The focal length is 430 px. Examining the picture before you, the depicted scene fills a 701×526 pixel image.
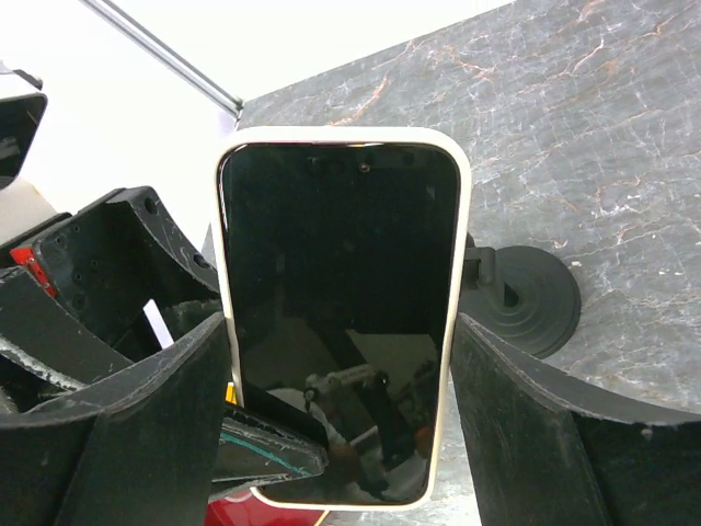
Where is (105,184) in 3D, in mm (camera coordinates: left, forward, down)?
(402, 702, -131)

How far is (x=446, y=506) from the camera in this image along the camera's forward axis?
0.385m

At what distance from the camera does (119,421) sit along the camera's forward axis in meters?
0.071

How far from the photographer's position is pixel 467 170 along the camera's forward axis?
118mm

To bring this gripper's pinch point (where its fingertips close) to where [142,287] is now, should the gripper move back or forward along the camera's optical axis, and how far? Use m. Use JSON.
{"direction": "forward", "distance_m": 0.045}

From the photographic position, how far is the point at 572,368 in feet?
1.189

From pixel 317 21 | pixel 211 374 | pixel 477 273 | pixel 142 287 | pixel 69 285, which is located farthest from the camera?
pixel 317 21

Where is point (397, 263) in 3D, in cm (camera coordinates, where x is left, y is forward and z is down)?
(-1.4, 12.8, 0.0)

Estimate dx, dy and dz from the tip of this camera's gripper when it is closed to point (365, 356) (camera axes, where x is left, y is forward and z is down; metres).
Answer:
(-0.007, -0.007, 0.010)

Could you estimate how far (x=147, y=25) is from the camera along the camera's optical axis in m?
0.742

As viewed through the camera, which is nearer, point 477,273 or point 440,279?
point 440,279

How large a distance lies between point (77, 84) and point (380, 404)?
29.96 inches

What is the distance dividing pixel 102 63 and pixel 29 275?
2.422ft

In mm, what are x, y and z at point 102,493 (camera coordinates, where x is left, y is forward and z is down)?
(39, 67, 36)

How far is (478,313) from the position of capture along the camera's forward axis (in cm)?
41.2

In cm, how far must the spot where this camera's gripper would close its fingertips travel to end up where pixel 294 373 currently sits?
2.4

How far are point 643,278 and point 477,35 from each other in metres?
0.373

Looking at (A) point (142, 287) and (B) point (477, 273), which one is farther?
(B) point (477, 273)

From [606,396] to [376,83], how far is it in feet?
2.057

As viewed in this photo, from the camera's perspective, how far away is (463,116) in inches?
20.39

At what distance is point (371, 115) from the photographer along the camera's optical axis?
24.22 inches

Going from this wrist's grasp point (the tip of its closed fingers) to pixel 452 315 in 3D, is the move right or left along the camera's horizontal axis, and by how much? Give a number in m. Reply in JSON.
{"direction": "right", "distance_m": 0.035}

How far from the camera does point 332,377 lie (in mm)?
146

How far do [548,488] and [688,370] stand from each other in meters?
0.328

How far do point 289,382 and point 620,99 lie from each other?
0.439 m

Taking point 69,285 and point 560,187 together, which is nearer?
point 69,285

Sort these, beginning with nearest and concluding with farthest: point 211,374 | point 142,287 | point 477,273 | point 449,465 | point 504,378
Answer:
1. point 504,378
2. point 211,374
3. point 142,287
4. point 477,273
5. point 449,465
